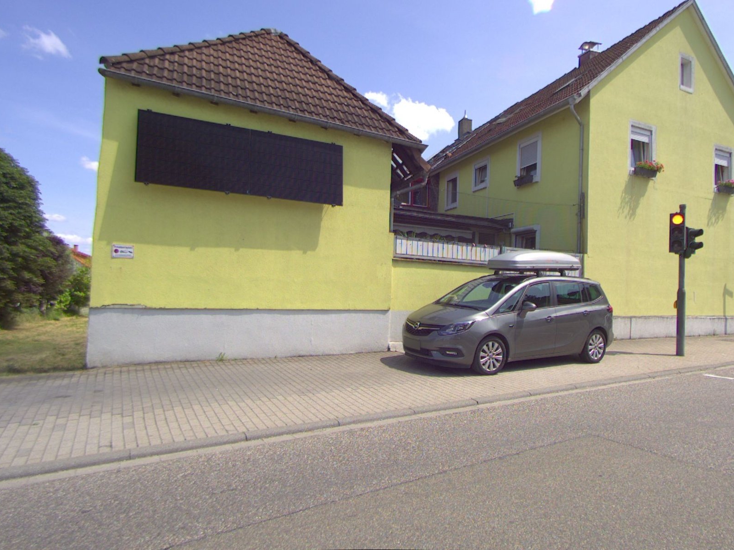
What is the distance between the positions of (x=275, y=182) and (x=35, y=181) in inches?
1376

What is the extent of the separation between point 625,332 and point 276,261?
9.83 m

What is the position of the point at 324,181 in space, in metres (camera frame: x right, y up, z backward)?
(-0.80, 1.69, -8.52)

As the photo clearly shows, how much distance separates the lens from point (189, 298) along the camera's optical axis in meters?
7.62

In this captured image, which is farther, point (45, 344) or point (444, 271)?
point (45, 344)

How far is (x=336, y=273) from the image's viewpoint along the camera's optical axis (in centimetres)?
869

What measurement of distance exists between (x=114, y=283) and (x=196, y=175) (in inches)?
81.0

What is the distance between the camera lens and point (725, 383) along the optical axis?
6.99 m

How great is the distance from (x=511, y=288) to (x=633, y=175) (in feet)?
24.0

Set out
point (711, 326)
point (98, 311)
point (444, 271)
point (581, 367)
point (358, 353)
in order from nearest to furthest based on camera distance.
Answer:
1. point (98, 311)
2. point (581, 367)
3. point (358, 353)
4. point (444, 271)
5. point (711, 326)

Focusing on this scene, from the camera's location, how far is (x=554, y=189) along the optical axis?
1273 centimetres

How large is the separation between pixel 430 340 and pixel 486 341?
934 mm

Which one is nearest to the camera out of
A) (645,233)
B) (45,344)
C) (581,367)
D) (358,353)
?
(581,367)

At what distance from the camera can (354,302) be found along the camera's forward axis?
8872 millimetres

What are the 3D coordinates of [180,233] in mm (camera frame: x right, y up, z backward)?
(-3075, 661, -7561)

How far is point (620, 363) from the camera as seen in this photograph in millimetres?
8334

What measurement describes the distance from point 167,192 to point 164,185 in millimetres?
110

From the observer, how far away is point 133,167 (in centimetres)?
719

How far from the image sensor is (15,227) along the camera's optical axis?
31567mm

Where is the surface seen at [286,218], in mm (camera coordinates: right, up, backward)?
(-1456, 995, -8284)

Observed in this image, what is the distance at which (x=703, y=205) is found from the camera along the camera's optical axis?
13802 millimetres

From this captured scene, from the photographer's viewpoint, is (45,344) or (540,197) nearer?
(540,197)

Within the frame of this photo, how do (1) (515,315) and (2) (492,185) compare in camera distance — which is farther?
(2) (492,185)
